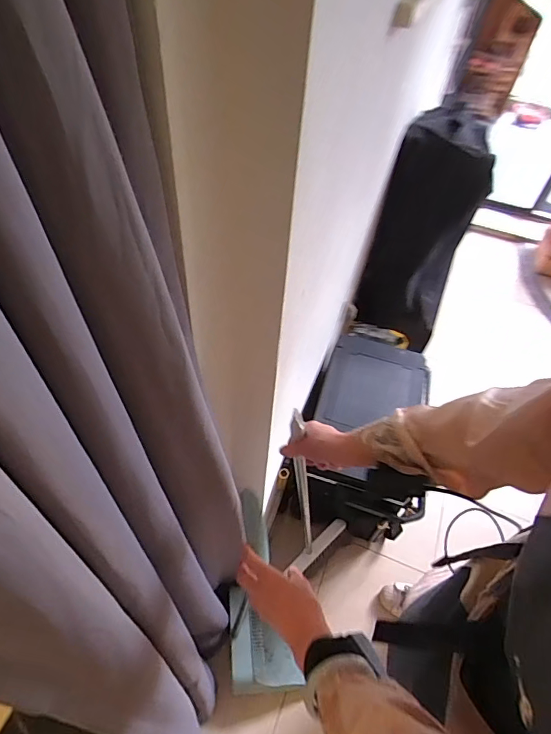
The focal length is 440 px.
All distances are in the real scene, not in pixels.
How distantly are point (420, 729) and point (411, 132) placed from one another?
134.6 cm

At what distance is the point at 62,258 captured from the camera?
1.025 feet

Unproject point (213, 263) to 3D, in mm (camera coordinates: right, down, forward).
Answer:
(-111, -187, 786)

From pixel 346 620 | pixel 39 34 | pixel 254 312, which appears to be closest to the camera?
pixel 39 34

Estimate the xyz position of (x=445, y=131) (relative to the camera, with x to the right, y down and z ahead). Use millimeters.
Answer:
(500, -693, 1280)

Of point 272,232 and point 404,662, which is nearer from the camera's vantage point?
point 404,662

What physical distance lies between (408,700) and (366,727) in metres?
0.063

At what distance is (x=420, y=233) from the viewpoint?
1.481 metres

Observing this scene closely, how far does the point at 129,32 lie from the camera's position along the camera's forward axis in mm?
283

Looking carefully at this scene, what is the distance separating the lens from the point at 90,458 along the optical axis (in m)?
0.395

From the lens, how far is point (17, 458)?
29.0 cm

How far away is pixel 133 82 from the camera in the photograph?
0.992ft

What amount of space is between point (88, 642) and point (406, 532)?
109.6 cm

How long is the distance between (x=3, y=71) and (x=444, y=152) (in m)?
1.327

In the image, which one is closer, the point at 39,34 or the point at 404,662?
the point at 39,34

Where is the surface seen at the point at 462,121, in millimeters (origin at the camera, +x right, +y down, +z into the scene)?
(570, -750, 1330)

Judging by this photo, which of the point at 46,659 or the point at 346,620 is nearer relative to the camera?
the point at 46,659

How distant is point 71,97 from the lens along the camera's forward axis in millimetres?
261

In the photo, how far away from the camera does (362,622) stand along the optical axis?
1.200 metres

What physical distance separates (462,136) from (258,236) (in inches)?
37.65

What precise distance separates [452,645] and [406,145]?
1235 millimetres

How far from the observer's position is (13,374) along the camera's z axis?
0.913ft

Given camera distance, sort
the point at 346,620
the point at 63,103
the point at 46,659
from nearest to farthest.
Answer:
the point at 63,103
the point at 46,659
the point at 346,620
